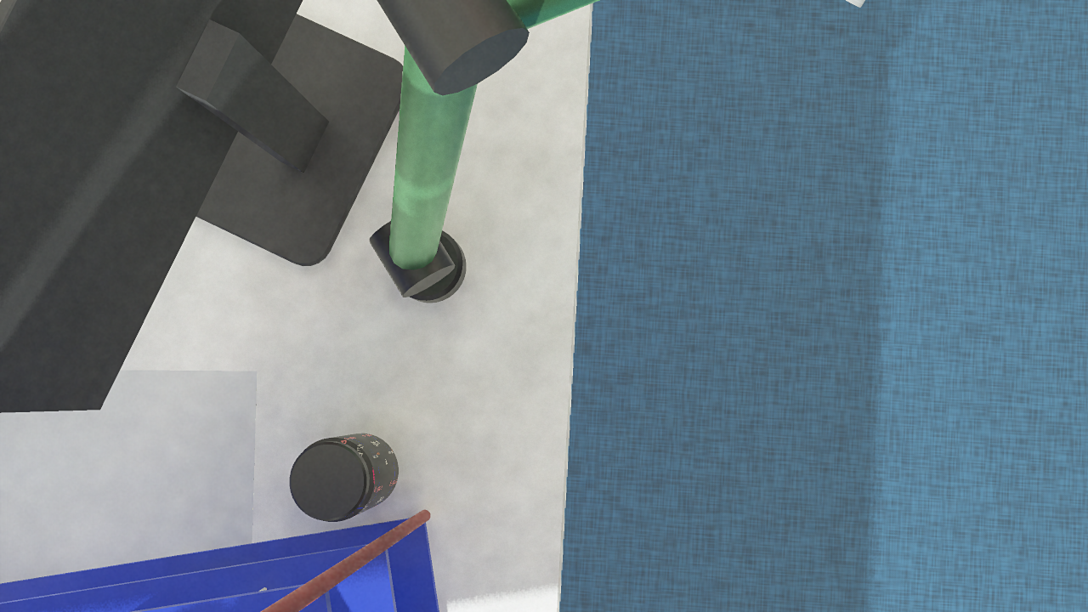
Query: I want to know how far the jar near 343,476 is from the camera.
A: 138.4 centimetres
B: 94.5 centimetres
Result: B: 94.5 centimetres
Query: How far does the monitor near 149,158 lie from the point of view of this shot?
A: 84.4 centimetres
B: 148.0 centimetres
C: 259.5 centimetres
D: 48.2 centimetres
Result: A: 84.4 centimetres
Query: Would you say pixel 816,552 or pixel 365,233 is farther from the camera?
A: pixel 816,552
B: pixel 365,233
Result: A: pixel 816,552
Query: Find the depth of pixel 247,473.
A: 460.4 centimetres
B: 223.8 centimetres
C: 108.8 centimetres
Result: C: 108.8 centimetres
